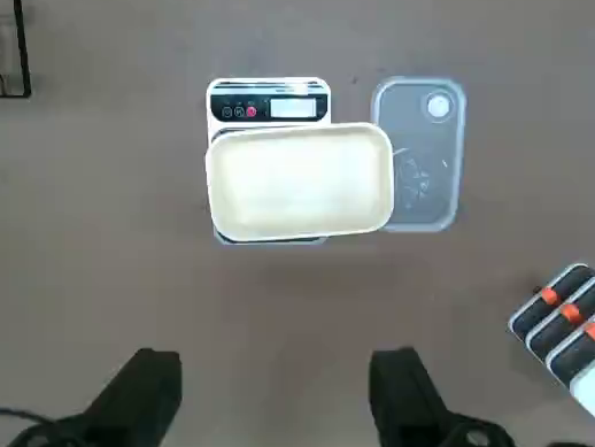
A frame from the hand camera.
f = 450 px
camera to the surface at column 559, row 422 distance pls
In mm, please.

approx. 640 mm

camera to the scale at column 269, row 108 distance pls
In mm, please.

approx. 531 mm

camera to the surface at column 588, row 94 distance pls
In mm, please.

approx. 531 mm

camera to the surface at column 332, row 48 distance pls
In mm, please.

approx. 528 mm

camera to the surface at column 175, row 183 distance pls
In mm, please.

approx. 572 mm

camera to the surface at column 313, row 325 distance pls
In mm, please.

approx. 615 mm

At what distance from the camera does the surface at column 47, row 94 appear in mm?

approx. 551 mm

